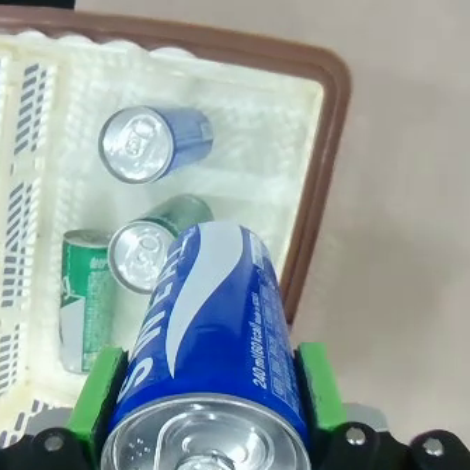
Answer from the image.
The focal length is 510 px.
In a NumPy image array indexed as img[row, col] with row 0 at the top, is the row index of the blue drink can @ (205, 463) smaller than that of the silver-topped can @ (146, 142)? No.
Where should a highlight box go to cover the silver-topped can @ (146, 142), left or right? Left.
If the photo were a map with north at the top, would the silver-topped can @ (146, 142) be south of the blue drink can @ (205, 463)? No.
To guide a person at the camera from the blue drink can @ (205, 463) to the green can @ (87, 281), do I say go left or right? Left.
